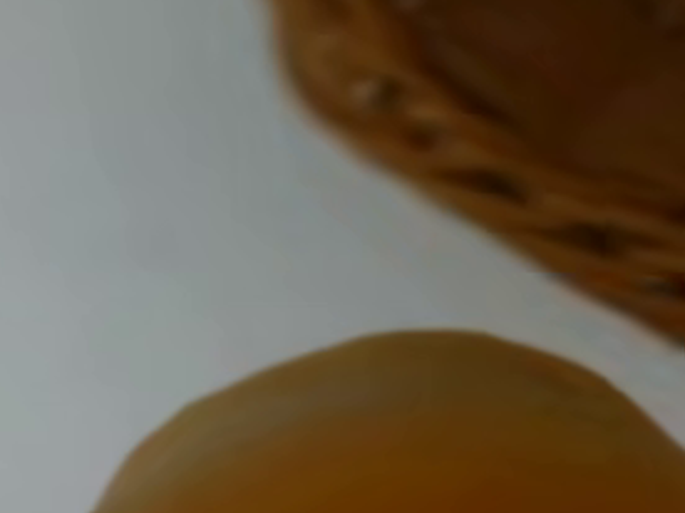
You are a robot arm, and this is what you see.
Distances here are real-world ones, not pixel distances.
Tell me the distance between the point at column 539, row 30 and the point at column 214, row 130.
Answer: 62 millimeters
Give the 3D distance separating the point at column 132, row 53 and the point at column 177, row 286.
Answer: 39 millimeters
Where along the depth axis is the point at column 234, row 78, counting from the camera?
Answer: 246 millimeters
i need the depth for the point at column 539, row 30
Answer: 210 millimeters
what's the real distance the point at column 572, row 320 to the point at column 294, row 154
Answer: 54 millimeters
